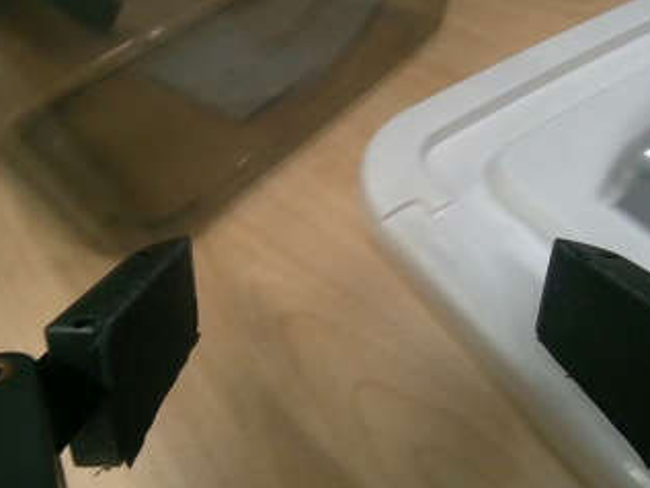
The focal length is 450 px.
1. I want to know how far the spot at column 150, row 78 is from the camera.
21.4 cm.
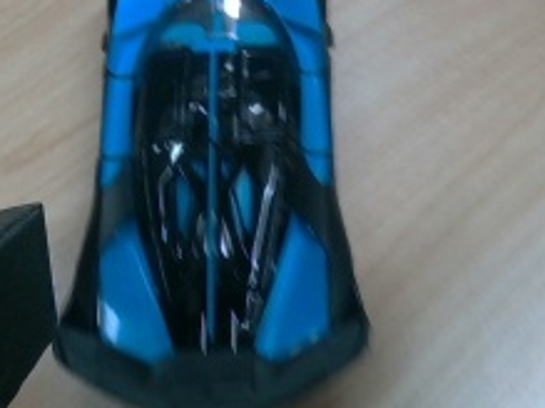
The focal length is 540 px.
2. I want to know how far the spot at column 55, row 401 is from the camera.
14.1 cm.
